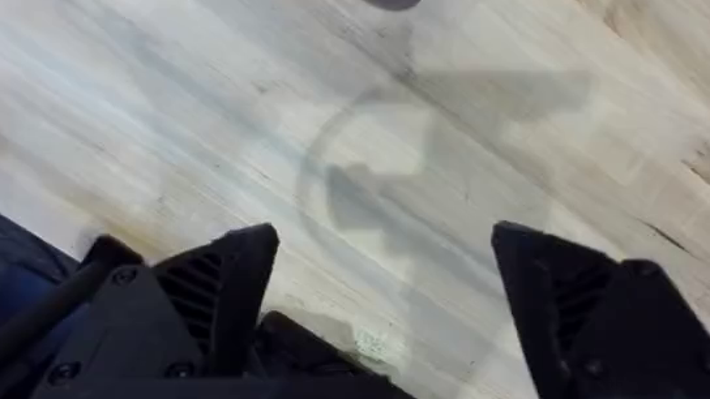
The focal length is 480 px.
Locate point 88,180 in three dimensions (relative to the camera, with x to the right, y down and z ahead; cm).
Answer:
(-24.1, -1.7, 44.5)

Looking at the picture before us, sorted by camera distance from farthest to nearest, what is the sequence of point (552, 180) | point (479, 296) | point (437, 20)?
point (479, 296) > point (552, 180) > point (437, 20)

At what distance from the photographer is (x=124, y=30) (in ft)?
1.346

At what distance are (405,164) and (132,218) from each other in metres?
0.256

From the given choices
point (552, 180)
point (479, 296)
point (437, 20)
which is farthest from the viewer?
point (479, 296)

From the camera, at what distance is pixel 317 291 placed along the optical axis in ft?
1.506

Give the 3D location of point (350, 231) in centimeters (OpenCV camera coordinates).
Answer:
(-0.4, 3.0, 44.1)

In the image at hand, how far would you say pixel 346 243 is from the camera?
445mm

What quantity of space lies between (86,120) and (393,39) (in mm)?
276

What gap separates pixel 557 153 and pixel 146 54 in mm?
362

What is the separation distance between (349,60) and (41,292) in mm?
1476

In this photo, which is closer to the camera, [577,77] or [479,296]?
[577,77]

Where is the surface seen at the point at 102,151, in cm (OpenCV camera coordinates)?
(-22.4, -4.2, 43.8)

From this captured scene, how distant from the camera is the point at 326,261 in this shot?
1.478 feet

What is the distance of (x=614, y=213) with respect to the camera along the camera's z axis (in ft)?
1.376

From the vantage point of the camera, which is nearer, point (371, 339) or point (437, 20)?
point (437, 20)

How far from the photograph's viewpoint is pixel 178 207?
44.7cm

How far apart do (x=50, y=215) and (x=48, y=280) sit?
3.977ft

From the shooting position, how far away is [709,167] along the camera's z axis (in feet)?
1.323

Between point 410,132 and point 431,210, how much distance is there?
0.074 meters

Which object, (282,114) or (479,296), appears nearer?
(282,114)

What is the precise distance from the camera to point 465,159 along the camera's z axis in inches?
16.42

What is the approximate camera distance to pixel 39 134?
43.8 cm
